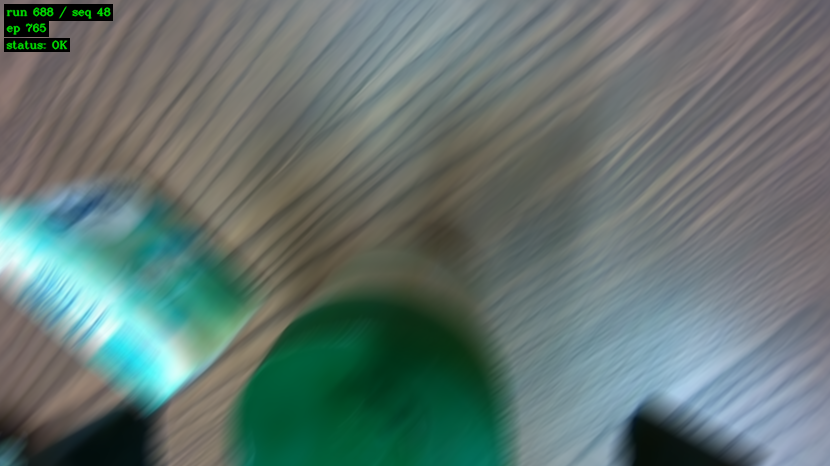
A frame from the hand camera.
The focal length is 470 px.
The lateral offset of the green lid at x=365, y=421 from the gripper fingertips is 0.8 cm left.
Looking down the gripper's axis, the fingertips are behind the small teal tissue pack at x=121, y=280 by 5.7 cm.
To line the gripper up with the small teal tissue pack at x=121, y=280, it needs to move 8.9 cm left.
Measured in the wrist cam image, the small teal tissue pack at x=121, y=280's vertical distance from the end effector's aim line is 0.4 cm up.
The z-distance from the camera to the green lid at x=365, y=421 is 10.1 cm.
